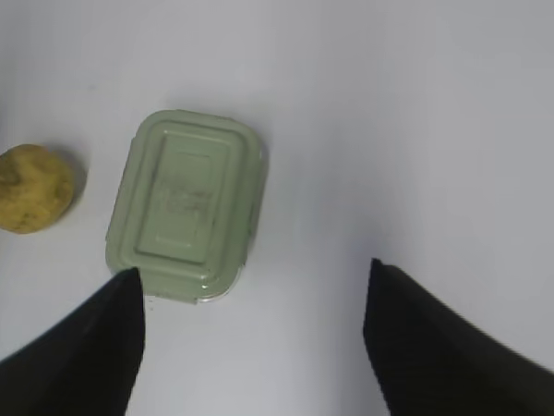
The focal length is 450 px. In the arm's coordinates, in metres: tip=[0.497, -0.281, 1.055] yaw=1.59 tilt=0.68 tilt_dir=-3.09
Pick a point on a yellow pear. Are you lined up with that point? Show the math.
Yellow pear: pixel (21, 189)
Where the gripper would land if lowered straight down: (258, 313)
Error right in the image: about -0.179 m
Error up in the image: about 0.094 m
Image right, in the arm's axes = (cos(yaw), sin(yaw)) = (cos(1.59), sin(1.59)) = (-0.019, 1.000)
Image up, in the arm's axes = (-sin(yaw), cos(yaw)) = (-1.000, -0.019)
Move = error right * image right + error up * image up = -0.179 * (-0.019, 1.000) + 0.094 * (-1.000, -0.019) = (-0.091, -0.181) m
Goal = tip + move = (0.497, -0.281) + (-0.091, -0.181) = (0.406, -0.462) m
Length of the move = sqrt((-0.091)^2 + (-0.181)^2) = 0.203 m
Lined up (within 0.02 m)? 0.203 >= 0.02, so no
